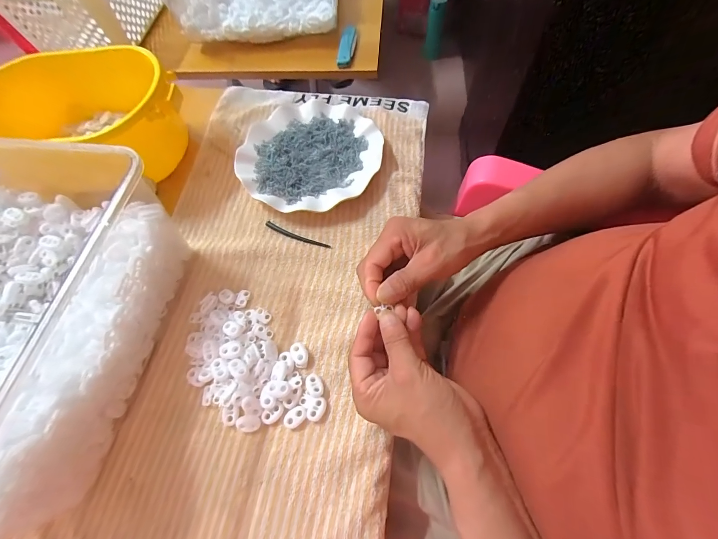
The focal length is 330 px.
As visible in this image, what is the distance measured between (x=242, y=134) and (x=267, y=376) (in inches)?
13.82

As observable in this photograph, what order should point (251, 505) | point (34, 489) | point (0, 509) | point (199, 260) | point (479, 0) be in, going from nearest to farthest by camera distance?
1. point (0, 509)
2. point (34, 489)
3. point (251, 505)
4. point (199, 260)
5. point (479, 0)

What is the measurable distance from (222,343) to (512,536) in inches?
11.24

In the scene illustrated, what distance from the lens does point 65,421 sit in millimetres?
241

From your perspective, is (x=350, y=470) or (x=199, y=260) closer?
(x=350, y=470)

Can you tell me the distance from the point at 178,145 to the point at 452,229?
1.174 feet

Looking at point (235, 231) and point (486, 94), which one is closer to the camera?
point (235, 231)

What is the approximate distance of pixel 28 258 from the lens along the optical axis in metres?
0.331

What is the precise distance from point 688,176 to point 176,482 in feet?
1.741

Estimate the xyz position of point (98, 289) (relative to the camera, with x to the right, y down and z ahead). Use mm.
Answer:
(-248, 19, 313)

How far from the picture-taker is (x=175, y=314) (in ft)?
1.179

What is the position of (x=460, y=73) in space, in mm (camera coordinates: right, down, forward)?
(428, -831, 1391)

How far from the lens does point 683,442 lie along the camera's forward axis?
0.585 ft

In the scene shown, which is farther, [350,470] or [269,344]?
[269,344]

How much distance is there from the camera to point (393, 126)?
0.462m

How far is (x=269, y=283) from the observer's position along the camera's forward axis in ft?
1.230

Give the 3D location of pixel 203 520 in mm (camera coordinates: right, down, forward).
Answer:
(-132, 213, 279)

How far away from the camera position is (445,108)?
1.474m

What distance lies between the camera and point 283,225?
404mm

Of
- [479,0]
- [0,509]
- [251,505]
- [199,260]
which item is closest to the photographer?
[0,509]

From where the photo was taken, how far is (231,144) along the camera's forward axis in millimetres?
465

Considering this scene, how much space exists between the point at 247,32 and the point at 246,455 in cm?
62.0

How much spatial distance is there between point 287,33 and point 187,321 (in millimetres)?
496
